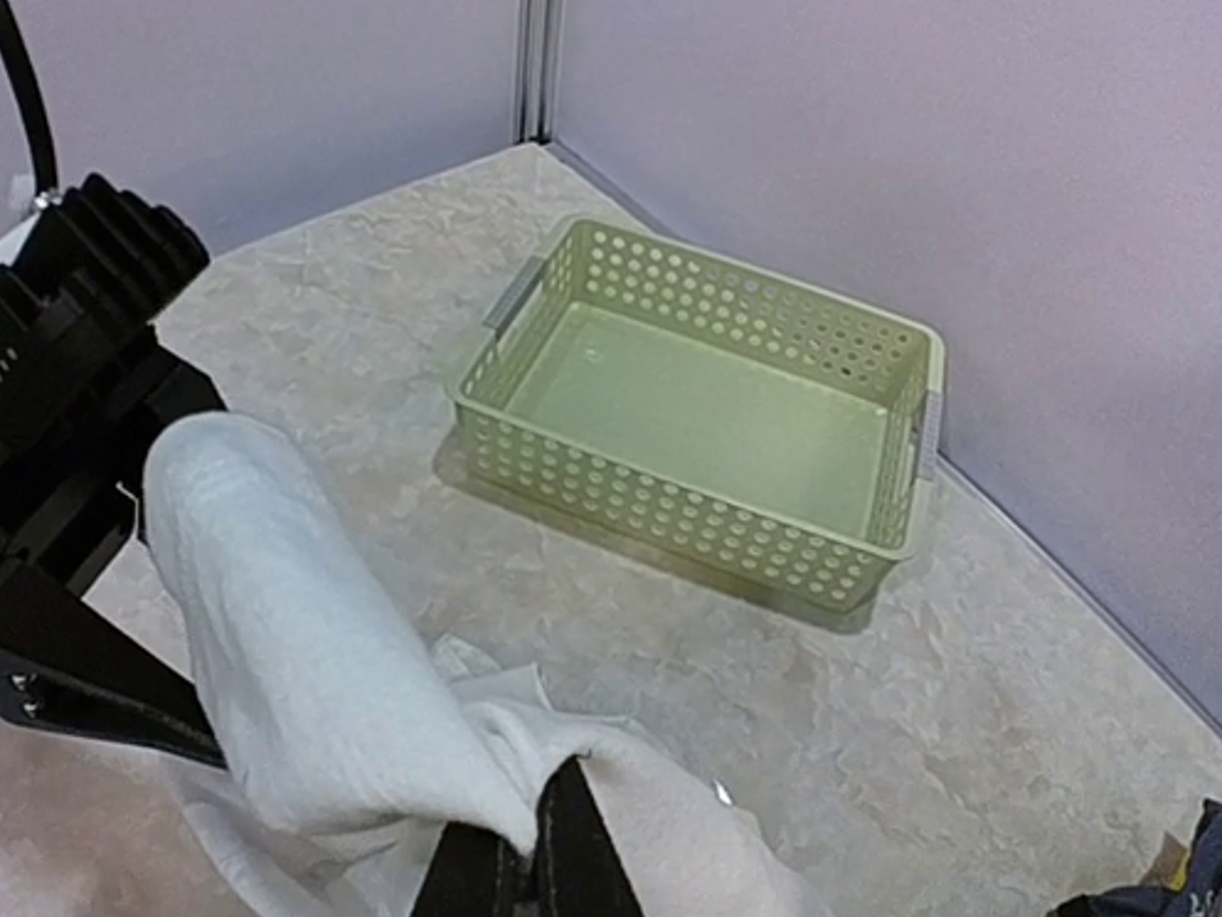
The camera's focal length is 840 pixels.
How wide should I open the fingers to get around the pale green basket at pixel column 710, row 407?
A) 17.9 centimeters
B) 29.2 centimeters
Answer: B
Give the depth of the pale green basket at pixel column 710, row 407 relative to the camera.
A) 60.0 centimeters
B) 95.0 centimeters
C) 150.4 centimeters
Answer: A
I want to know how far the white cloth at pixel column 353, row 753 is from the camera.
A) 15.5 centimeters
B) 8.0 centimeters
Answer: B
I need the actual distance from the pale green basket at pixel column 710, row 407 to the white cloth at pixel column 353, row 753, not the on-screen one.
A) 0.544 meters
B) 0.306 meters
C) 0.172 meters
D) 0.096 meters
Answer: A
